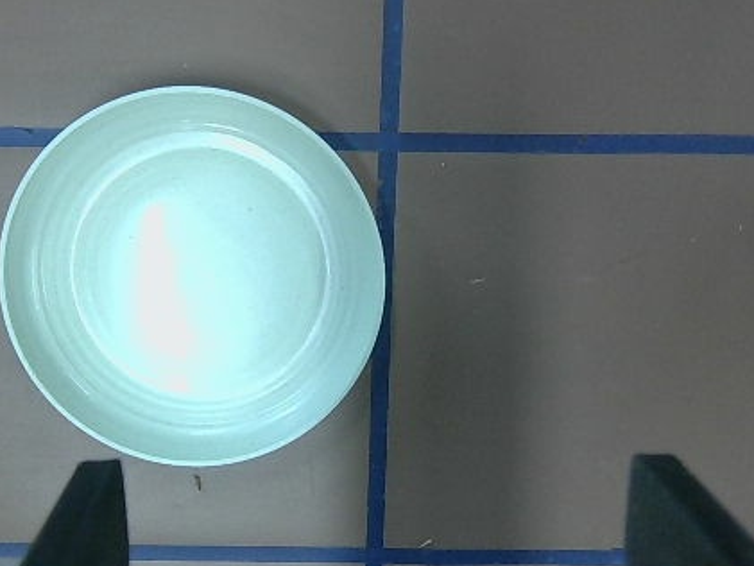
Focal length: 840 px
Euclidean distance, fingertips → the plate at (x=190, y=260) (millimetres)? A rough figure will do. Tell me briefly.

298 millimetres, roughly.

